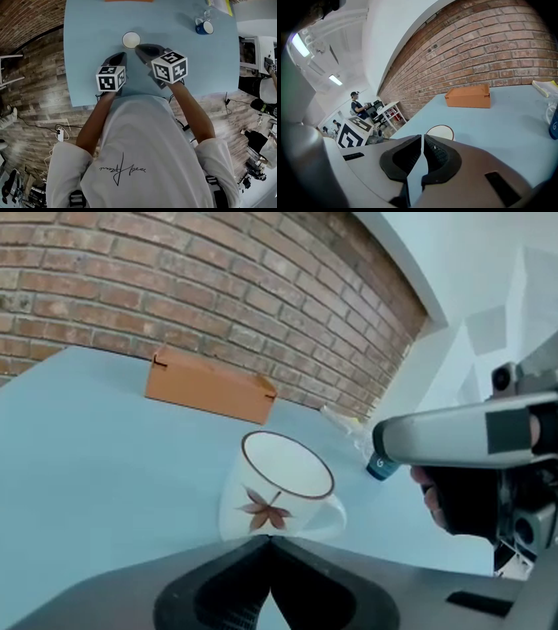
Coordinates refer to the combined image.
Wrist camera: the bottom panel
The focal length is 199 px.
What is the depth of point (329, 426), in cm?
67.2
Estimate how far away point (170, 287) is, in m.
0.40
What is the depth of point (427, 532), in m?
0.33
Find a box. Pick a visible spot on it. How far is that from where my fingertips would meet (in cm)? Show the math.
Where the fingertips would meet: pixel (276, 532), depth ≈ 11.0 cm
Box: pixel (209, 385), depth ≈ 33.9 cm
Forward = object depth - fingertip depth = 33.9 - 11.0 = 22.9 cm
Right of the fingertips ≈ -10.2 cm
Down from the fingertips ≈ -15.2 cm
Total distance = √(forward² + right² + down²) = √(22.9² + (-10.2)² + (-15.2)²) = 29.3 cm
